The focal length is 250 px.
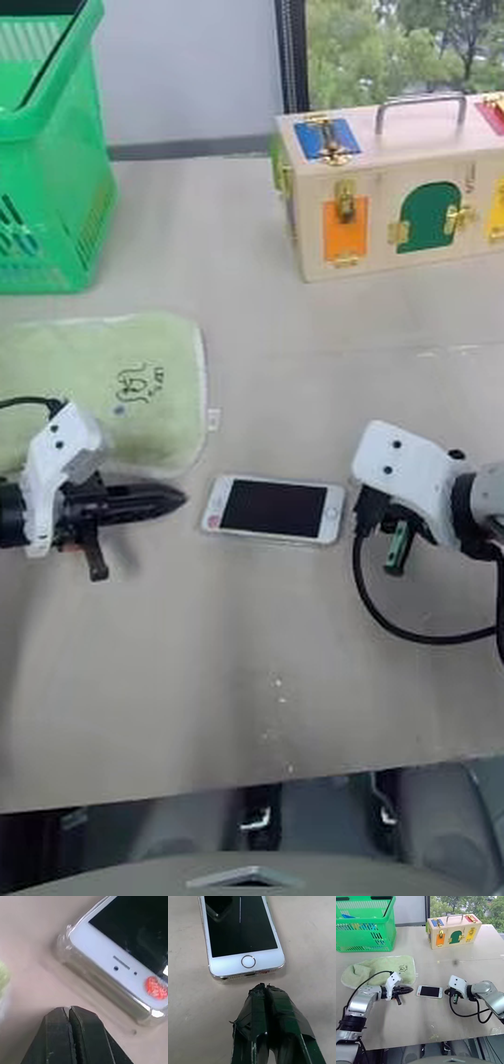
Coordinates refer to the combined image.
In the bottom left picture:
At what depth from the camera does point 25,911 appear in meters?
0.125

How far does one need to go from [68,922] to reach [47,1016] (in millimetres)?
57

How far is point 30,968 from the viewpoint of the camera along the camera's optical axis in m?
0.109

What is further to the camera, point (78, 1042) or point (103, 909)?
point (103, 909)

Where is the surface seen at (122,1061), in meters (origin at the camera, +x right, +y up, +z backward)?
(0.010, -0.021, -0.066)

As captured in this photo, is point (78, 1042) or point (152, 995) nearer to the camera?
point (78, 1042)

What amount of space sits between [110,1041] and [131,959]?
0.056 m

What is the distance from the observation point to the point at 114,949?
12.1 cm

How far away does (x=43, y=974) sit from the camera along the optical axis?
0.110 metres

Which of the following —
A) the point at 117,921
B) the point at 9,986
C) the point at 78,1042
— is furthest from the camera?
the point at 117,921

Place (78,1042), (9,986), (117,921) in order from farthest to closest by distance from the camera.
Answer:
1. (117,921)
2. (9,986)
3. (78,1042)

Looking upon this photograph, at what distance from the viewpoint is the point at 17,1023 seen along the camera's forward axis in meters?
0.094

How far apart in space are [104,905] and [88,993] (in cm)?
4.8

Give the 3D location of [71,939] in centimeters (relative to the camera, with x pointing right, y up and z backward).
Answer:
(-0.6, 1.8, -11.7)

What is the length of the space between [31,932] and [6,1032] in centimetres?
5.2

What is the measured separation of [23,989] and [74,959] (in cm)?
2.8

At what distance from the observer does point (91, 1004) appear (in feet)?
0.366

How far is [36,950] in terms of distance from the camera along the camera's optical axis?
0.115m

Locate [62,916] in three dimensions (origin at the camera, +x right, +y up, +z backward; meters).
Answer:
(-0.011, 0.032, -0.131)

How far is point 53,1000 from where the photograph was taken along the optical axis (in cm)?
10.5

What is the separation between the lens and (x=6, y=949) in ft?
0.363

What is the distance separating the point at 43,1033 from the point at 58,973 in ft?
0.133
